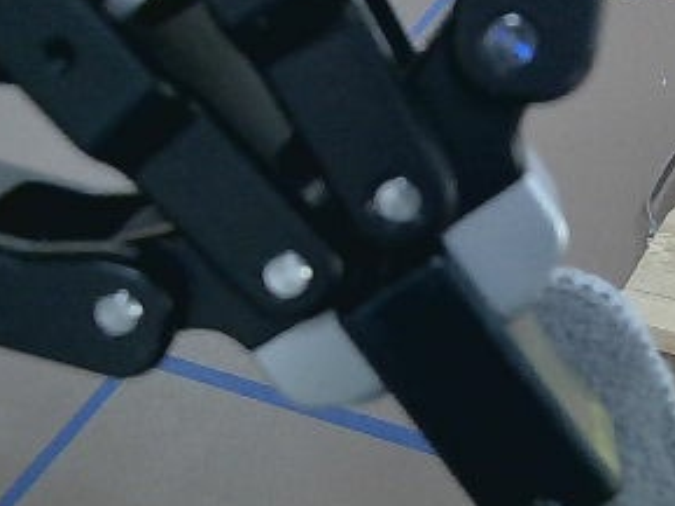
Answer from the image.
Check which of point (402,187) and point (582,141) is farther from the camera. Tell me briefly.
Checking point (402,187) against point (582,141), the farther from the camera turns out to be point (582,141).
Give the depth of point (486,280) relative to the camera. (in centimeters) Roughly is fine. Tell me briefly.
Point (486,280) has a depth from the camera of 13 cm.
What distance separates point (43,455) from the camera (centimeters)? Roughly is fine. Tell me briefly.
The distance between the lens and point (43,455) is 55 cm.
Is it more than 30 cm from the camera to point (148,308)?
no
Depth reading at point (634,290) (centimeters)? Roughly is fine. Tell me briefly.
Along the camera's viewing axis, point (634,290) is 52 cm out.
